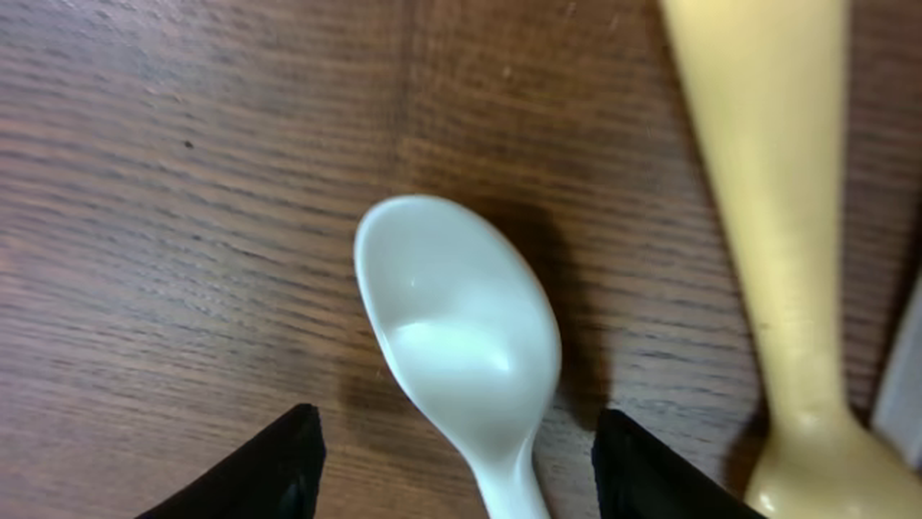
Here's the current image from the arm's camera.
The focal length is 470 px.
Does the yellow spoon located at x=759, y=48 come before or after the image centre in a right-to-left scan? before
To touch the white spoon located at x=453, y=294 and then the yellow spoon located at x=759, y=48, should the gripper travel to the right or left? right
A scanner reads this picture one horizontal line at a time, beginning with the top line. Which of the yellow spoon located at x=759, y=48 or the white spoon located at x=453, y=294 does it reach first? the yellow spoon
